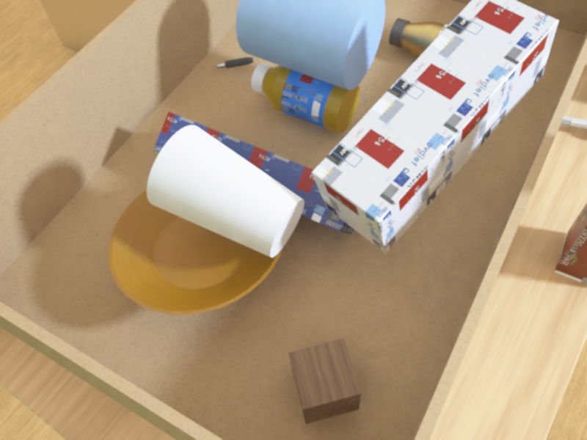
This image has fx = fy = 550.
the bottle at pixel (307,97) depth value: 547 millimetres
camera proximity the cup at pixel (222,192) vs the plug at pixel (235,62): the cup
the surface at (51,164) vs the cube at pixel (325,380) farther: the surface at (51,164)
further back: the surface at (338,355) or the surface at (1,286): the surface at (1,286)
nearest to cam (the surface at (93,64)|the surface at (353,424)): the surface at (353,424)
